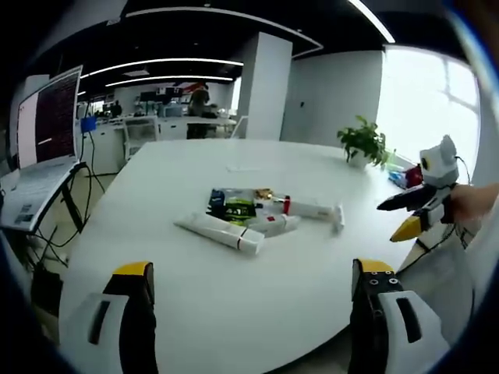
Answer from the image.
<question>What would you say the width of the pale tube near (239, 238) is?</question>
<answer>About 4.2 centimeters.</answer>
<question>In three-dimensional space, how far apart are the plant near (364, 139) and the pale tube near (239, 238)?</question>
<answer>Roughly 100.2 centimeters in a straight line.</answer>
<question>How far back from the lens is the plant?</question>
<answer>It's roughly 84.4 centimeters from the lens.</answer>
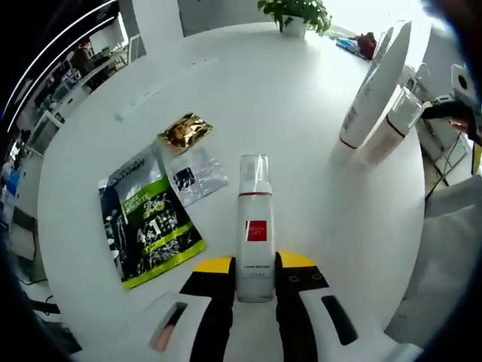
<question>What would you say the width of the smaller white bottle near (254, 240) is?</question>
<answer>About 2.4 centimeters.</answer>
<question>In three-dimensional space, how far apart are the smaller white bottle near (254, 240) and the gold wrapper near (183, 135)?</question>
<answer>Roughly 16.8 centimeters in a straight line.</answer>
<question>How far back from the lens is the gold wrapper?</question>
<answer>It's roughly 20.0 centimeters from the lens.</answer>
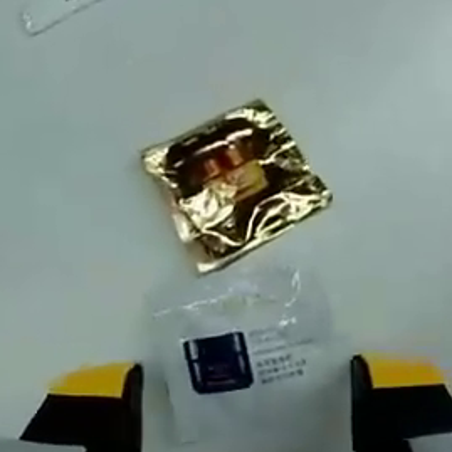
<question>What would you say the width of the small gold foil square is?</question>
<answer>About 6.2 centimeters.</answer>
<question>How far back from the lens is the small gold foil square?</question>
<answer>It's roughly 15.1 centimeters from the lens.</answer>
